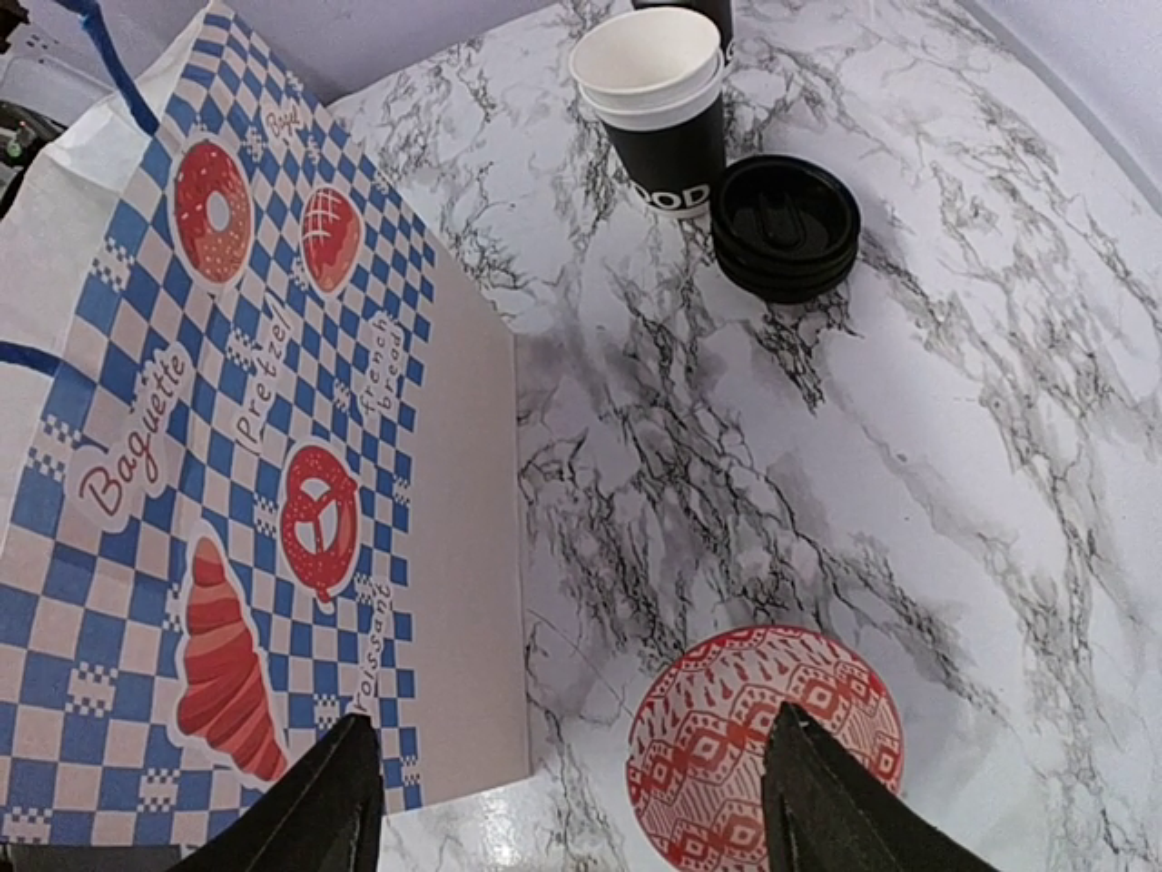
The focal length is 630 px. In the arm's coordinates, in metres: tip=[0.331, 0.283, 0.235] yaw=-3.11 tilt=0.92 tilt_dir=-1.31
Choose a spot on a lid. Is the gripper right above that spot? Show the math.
Lid: at (781, 209)
Going straight down, the gripper lands at: (695, 716)
Gap right in the picture ≈ 0.082 m
Gap up in the picture ≈ 0.276 m
Picture right, in the arm's axes = (cos(yaw), sin(yaw)) = (cos(-3.11), sin(-3.11)) = (-1.000, -0.032)
Picture up, in the arm's axes = (-sin(yaw), cos(yaw)) = (0.032, -1.000)
Move = gap right * picture right + gap up * picture up = 0.082 * (-1.000, -0.032) + 0.276 * (0.032, -1.000) = (-0.073, -0.279) m
Goal = tip + move = (0.331, 0.283) + (-0.073, -0.279) = (0.258, 0.004) m
Distance to move = sqrt((-0.073)^2 + (-0.279)^2) = 0.288 m
Lined up (within 0.02 m)? 0.288 >= 0.02, so no
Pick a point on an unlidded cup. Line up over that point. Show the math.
Unlidded cup: at (647, 68)
Going straight down, the gripper lands at: (695, 716)
Gap right in the picture ≈ 0.019 m, ignoring height (the point only appears left of the landing spot because of the viewpoint)
Gap up in the picture ≈ 0.321 m
Picture right, in the arm's axes = (cos(yaw), sin(yaw)) = (cos(-3.11), sin(-3.11)) = (-1.000, -0.032)
Picture up, in the arm's axes = (-sin(yaw), cos(yaw)) = (0.032, -1.000)
Move = gap right * picture right + gap up * picture up = 0.019 * (-1.000, -0.032) + 0.321 * (0.032, -1.000) = (-0.009, -0.322) m
Goal = tip + move = (0.331, 0.283) + (-0.009, -0.322) = (0.322, -0.039) m
Distance to move = sqrt((-0.009)^2 + (-0.322)^2) = 0.322 m
Lined up to begin with (within 0.02 m)? 0.322 >= 0.02, so no
